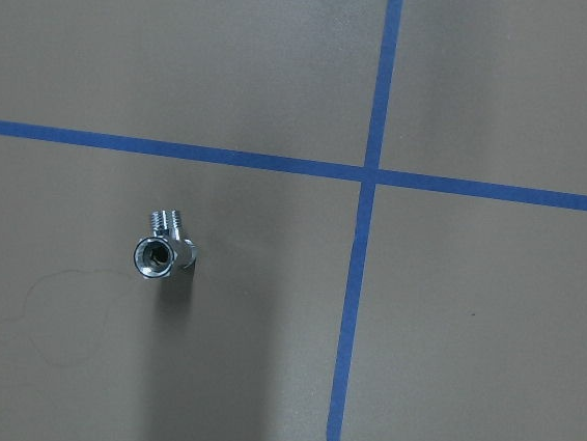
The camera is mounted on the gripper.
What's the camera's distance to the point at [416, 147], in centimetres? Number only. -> 32.3
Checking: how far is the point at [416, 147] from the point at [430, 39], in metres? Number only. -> 0.073
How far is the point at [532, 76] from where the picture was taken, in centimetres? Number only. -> 31.9
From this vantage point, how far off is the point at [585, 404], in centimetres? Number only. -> 32.1
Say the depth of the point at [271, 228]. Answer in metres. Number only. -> 0.329
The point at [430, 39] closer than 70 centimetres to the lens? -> Yes
